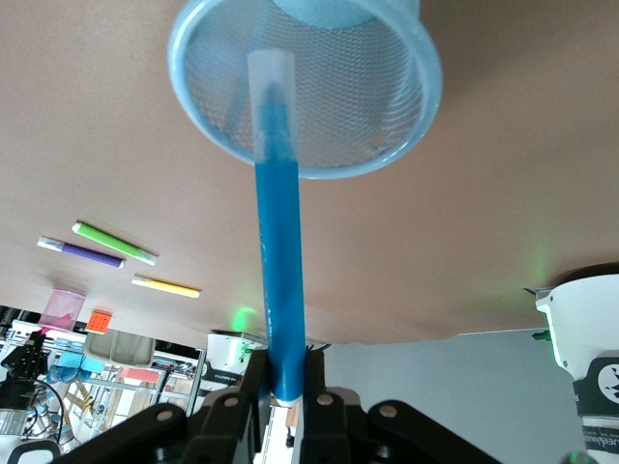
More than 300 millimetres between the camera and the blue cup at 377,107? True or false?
False
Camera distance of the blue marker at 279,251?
134 millimetres
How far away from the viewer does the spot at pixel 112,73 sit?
260 millimetres
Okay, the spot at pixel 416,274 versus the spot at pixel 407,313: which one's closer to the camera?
The spot at pixel 416,274
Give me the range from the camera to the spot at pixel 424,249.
438 millimetres
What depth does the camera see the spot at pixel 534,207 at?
328 millimetres
